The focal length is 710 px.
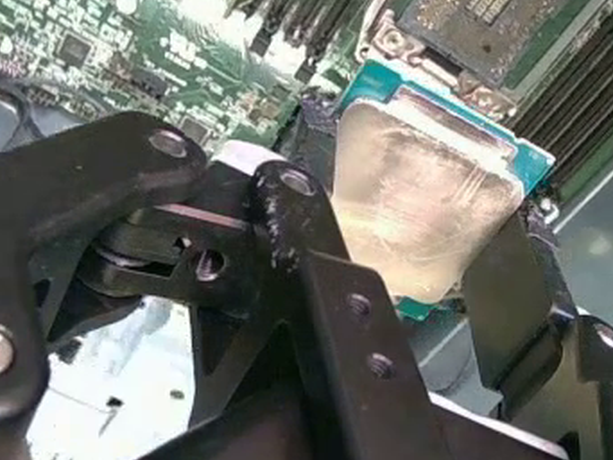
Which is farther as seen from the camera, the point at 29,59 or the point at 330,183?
the point at 29,59

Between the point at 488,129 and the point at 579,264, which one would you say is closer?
the point at 488,129

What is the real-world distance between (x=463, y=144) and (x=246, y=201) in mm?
50

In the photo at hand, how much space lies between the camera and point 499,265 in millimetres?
145

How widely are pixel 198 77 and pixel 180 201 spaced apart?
214 millimetres

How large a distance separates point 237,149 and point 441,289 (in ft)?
0.200

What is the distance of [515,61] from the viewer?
0.287 meters

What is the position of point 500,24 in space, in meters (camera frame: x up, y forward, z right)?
(0.082, 0.279, 0.078)

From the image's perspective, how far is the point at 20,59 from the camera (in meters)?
0.311

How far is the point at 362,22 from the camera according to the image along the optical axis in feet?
0.939

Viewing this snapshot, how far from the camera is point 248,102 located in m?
0.313

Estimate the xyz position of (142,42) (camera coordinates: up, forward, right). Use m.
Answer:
(0.078, 0.301, -0.067)

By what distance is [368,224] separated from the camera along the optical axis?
0.151m

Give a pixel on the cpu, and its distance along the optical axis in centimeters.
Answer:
(425,192), 14.5 centimeters

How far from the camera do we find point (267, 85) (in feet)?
1.008

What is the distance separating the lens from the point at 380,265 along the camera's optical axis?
15.7 cm

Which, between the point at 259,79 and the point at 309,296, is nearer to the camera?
the point at 309,296

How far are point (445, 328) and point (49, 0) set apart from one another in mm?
242
